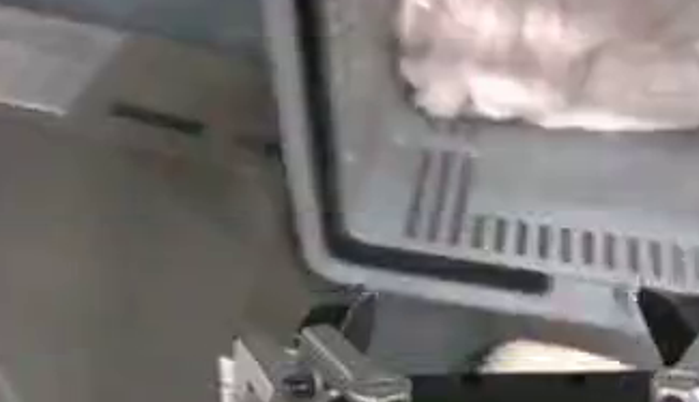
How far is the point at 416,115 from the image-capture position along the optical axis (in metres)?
0.56

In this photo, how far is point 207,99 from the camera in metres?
0.65

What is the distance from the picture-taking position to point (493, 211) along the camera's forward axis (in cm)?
51.6

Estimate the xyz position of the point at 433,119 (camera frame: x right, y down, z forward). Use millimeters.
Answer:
(67, -65, 558)

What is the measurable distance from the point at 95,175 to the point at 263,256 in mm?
149

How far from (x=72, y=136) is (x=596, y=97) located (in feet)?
1.39

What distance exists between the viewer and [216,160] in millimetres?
608

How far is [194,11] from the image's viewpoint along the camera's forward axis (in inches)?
26.89

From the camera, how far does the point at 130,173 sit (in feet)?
1.96

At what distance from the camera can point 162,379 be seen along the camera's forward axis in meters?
0.51

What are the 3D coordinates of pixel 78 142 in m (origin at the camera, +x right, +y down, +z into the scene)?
(-0.212, -0.048, 0.615)

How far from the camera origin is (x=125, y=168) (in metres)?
0.60

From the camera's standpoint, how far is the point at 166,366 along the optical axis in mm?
514

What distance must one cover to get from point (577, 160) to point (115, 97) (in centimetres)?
39.5

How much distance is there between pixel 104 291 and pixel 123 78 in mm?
211

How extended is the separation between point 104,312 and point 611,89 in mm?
409

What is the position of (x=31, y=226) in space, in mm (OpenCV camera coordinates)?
(-226, 17, 569)

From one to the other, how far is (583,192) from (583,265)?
2.59 inches
